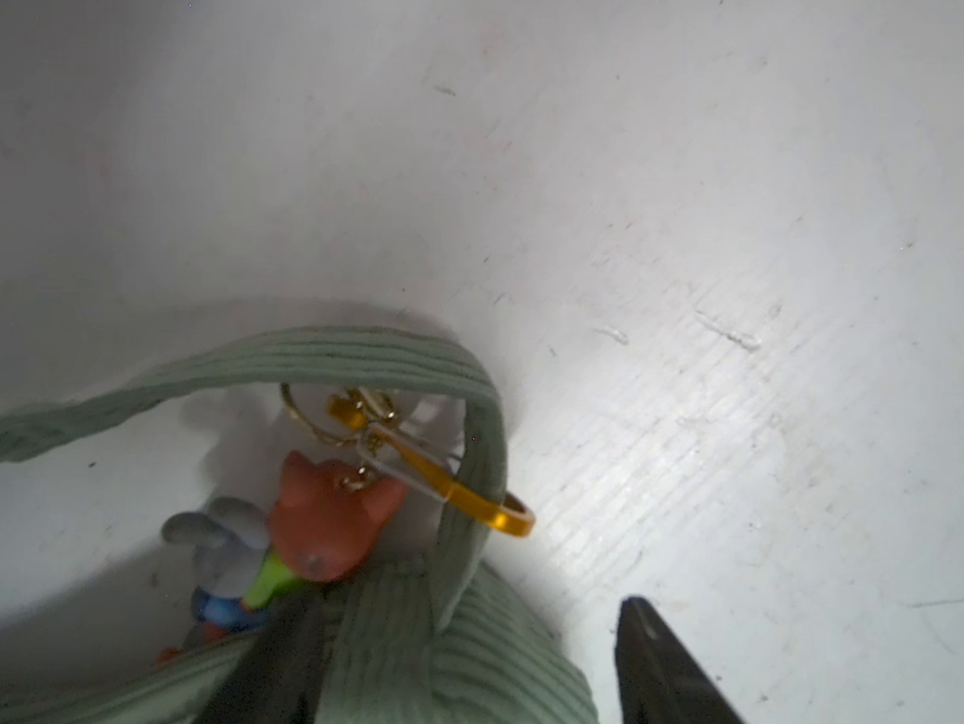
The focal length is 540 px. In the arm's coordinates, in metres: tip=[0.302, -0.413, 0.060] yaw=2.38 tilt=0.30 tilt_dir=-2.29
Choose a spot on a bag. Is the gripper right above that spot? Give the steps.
Bag: pixel (420, 681)
Going straight down, the gripper lands at: (476, 487)
Offset right in the image ≈ -0.010 m
Offset up in the image ≈ -0.018 m
Image right, in the arm's axes = (cos(yaw), sin(yaw)) = (cos(2.38), sin(2.38)) = (-0.724, 0.690)
Image up, in the arm's axes = (-sin(yaw), cos(yaw)) = (-0.690, -0.724)
Move = offset right × image right + offset up × image up = -0.010 × (-0.724, 0.690) + (-0.018) × (-0.690, -0.724) = (0.020, 0.006) m
Goal = tip + move = (0.302, -0.413) + (0.020, 0.006) = (0.322, -0.407) m
Distance to move = √(0.020² + 0.006²) = 0.021 m
Lined up (within 0.02 m)? 0.021 ≥ 0.02, so no
